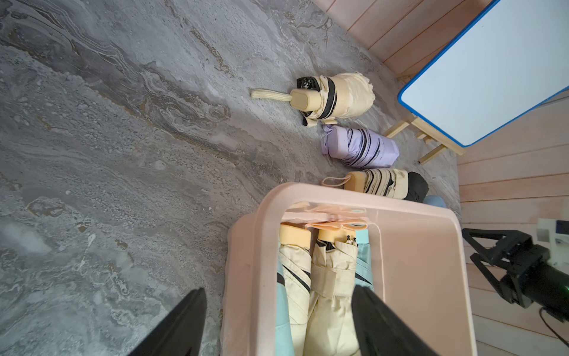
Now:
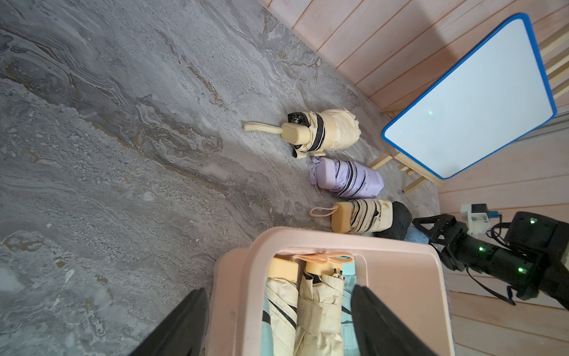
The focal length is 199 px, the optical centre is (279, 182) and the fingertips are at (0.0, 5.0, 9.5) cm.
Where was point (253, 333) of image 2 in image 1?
[269, 281]
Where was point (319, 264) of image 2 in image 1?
[332, 231]
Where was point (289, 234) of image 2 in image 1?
[299, 190]
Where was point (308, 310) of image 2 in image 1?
[321, 276]
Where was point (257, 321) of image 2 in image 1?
[272, 272]
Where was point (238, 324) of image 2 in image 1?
[253, 273]
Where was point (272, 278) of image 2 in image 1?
[285, 245]
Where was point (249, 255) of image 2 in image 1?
[261, 208]
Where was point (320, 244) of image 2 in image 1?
[332, 200]
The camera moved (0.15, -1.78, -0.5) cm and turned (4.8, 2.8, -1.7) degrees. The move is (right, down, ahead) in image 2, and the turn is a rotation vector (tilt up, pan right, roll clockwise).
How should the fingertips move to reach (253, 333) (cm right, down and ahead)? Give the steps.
In image 1: (269, 281)
Lens distortion: small, but non-square pixels can throw off triangulation
Depth by eye ≈ 11.3 cm
Right of the camera ≈ -1.4 cm
Down from the camera ≈ 8.0 cm
From the fingertips = (right, down, depth) − fingertips = (-1.4, 8.0, 11.3) − (0.0, 5.0, 9.5) = (-1.4, 3.0, 1.8) cm
If I closed now, would that point be between the fingertips? no
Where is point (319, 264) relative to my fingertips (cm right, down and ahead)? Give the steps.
In image 1: (332, 231)
Lens distortion: small, but non-square pixels can throw off triangulation
Depth by eye ≈ 27.2 cm
Right of the camera ≈ 5.4 cm
Down from the camera ≈ 10.5 cm
From the fingertips = (right, down, depth) − fingertips = (5.4, 10.5, 27.2) − (0.0, 5.0, 9.5) = (5.4, 5.5, 17.7) cm
If I closed now, would that point be between the fingertips? no
